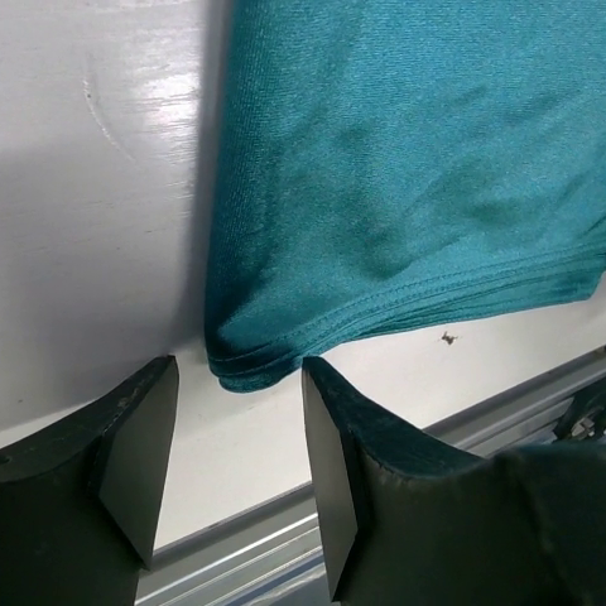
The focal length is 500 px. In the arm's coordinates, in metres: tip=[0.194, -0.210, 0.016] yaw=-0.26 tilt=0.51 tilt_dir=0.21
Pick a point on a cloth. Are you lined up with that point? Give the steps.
Cloth: pixel (434, 160)
Going straight down, the gripper lands at: (230, 352)
Offset right in the image ≈ 0.070 m
Offset up in the image ≈ 0.048 m
Image right, in the arm's axes = (cos(yaw), sin(yaw)) = (cos(-0.26), sin(-0.26)) = (0.966, -0.257)
Image up, in the arm's axes = (-sin(yaw), cos(yaw)) = (0.257, 0.966)
Move = offset right × image right + offset up × image up = 0.070 × (0.966, -0.257) + 0.048 × (0.257, 0.966) = (0.080, 0.028) m
Target = tip + move = (0.194, -0.210) + (0.080, 0.028) = (0.274, -0.182) m
Distance to move = √(0.080² + 0.028²) = 0.085 m
Lined up (within 0.02 m)? 0.085 ≥ 0.02, so no
